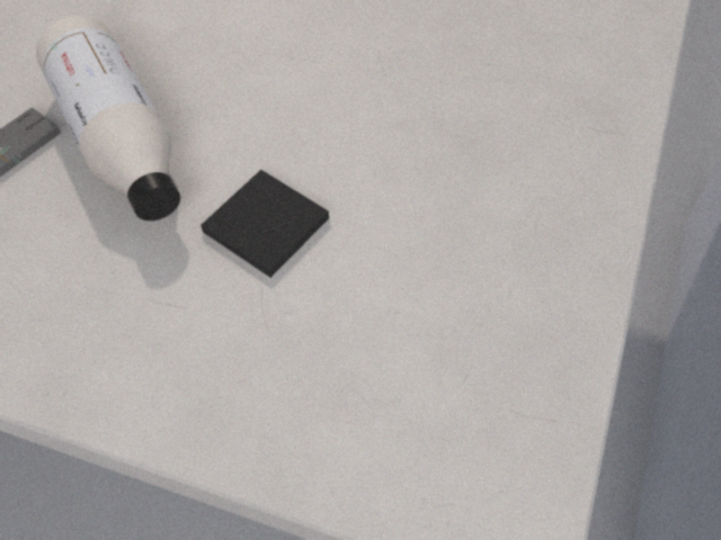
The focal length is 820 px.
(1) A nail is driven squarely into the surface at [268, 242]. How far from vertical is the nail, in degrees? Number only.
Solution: 0
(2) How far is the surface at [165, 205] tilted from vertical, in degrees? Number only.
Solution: 0
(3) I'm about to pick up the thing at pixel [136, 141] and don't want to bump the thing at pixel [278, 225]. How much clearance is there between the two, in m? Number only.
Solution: 0.02
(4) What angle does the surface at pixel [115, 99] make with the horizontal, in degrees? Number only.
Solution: 10
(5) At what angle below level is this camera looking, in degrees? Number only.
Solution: 57
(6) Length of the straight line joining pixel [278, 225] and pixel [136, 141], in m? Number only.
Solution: 0.10
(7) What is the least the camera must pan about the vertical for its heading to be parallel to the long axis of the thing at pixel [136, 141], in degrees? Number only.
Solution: 28
